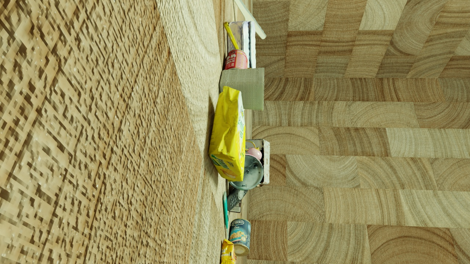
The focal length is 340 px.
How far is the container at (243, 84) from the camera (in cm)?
89.5
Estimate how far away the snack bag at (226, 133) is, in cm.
78.9
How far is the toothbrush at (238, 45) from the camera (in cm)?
98.4
